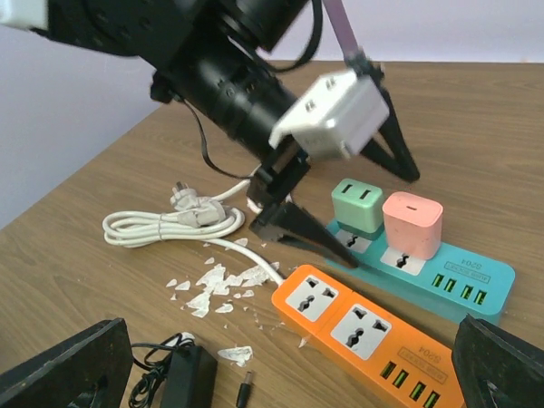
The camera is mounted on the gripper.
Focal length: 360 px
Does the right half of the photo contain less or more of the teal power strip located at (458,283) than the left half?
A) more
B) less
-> A
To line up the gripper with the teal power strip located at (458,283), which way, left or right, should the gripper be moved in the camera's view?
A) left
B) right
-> B
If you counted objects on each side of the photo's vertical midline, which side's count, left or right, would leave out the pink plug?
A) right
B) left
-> B
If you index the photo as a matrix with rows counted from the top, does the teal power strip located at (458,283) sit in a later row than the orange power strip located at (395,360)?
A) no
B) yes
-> A
